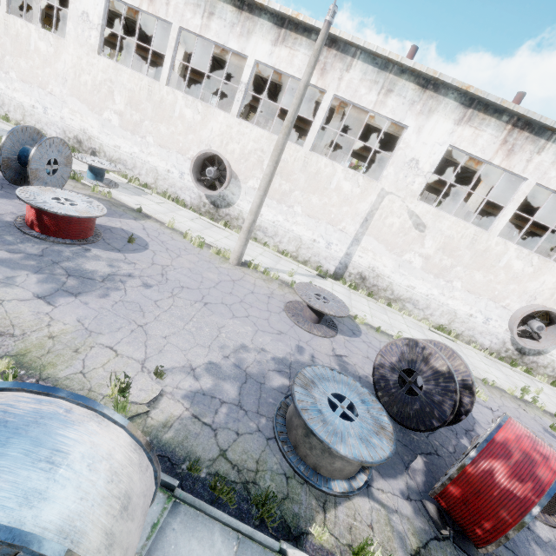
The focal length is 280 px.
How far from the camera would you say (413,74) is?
12047mm

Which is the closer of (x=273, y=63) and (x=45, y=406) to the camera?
(x=45, y=406)

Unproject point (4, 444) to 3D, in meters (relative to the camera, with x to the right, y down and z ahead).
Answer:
(-1.72, 1.05, 1.75)

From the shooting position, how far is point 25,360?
442 cm

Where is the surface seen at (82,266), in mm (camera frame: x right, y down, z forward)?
(-5057, -303, 7176)

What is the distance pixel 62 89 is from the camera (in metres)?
15.5

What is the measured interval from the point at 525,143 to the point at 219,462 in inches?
641

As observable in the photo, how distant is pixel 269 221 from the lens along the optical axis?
15.2 m

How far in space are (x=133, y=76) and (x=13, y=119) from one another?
862 centimetres

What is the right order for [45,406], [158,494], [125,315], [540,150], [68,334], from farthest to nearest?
1. [540,150]
2. [125,315]
3. [68,334]
4. [158,494]
5. [45,406]

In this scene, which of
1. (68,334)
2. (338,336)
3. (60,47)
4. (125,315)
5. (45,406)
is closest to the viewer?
(45,406)

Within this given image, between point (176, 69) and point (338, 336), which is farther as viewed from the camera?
point (176, 69)

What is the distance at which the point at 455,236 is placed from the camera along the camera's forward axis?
44.4 ft

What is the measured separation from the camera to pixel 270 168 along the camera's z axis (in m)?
10.0

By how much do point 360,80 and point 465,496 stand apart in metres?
14.8

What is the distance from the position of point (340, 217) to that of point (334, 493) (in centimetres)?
1211

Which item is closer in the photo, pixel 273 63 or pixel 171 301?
pixel 171 301

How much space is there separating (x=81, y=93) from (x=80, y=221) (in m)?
12.5

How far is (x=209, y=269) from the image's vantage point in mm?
10078

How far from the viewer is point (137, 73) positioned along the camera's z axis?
14.4m

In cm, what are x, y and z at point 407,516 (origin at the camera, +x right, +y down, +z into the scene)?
(219, 405, 472)

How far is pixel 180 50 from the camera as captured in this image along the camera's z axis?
53.5 ft

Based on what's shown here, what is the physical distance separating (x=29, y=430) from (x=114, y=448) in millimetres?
572
